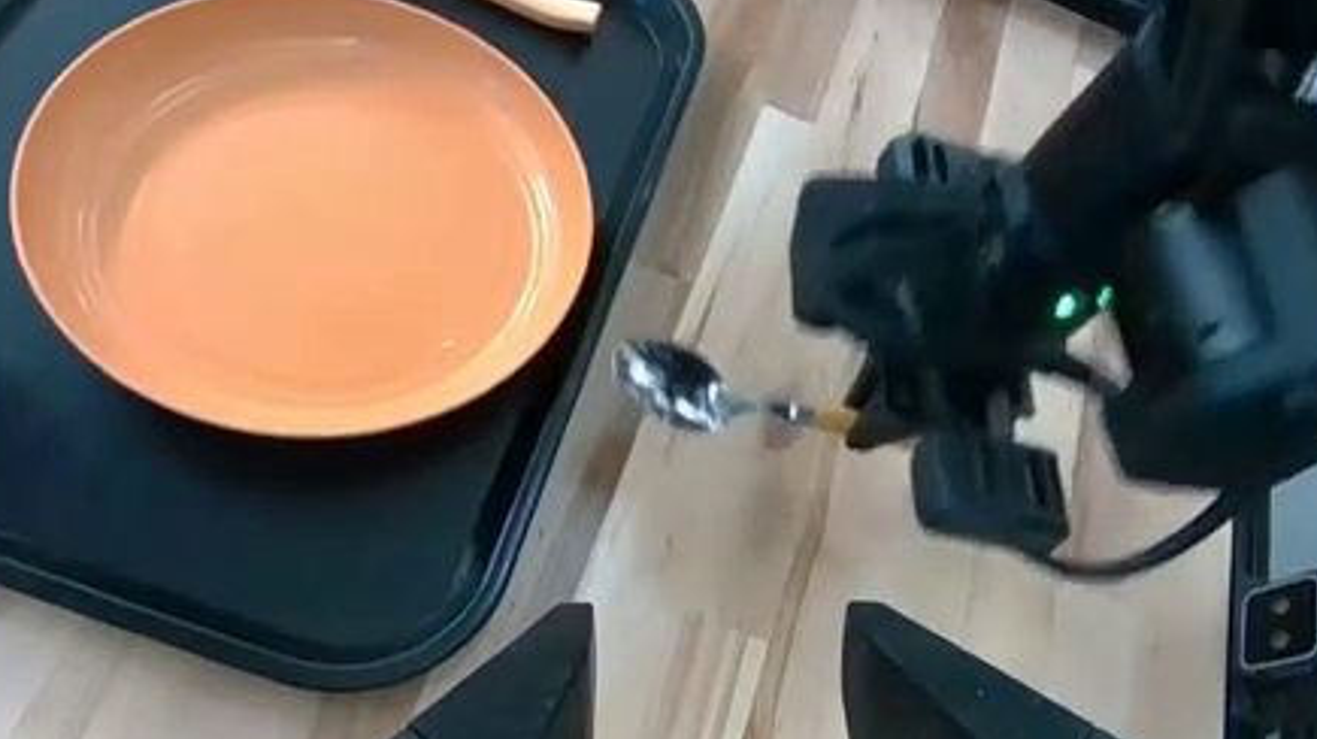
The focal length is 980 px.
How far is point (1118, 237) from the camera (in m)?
0.286
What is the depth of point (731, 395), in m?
0.463
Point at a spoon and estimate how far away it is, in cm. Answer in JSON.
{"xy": [673, 383], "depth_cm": 43.9}
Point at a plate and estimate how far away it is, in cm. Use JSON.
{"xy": [304, 216], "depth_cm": 47.5}
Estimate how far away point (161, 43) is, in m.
0.467
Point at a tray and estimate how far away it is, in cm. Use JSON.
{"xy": [304, 558], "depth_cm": 41.2}
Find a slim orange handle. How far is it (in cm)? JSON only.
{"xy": [564, 13], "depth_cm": 55.3}
